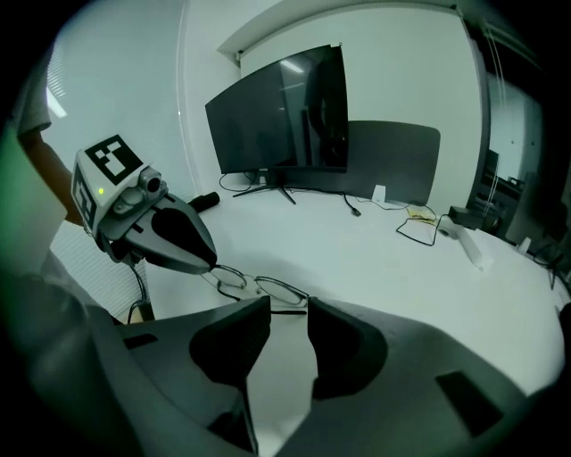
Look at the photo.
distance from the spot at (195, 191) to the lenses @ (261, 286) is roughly 900 millimetres
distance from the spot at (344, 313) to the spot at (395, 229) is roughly 304 millimetres
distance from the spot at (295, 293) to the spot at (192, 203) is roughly 524 millimetres
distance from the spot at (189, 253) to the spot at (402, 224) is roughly 438 millimetres
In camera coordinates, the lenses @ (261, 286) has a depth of 192 millimetres.
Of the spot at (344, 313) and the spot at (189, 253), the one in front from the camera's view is the spot at (344, 313).
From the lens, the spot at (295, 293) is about 175 millimetres away.
